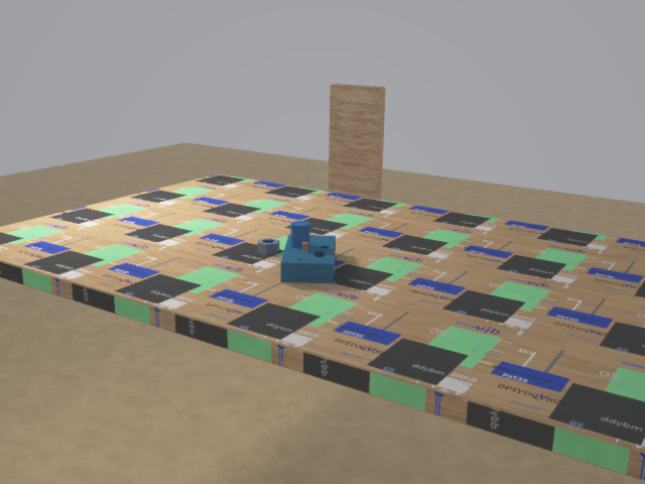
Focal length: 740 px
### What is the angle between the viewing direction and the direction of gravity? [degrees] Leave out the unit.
73

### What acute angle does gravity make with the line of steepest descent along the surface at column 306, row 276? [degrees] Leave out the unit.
0

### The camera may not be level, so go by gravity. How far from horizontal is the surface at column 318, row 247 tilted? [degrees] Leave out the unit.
3

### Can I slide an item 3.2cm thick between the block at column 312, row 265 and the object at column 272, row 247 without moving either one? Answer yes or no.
No.

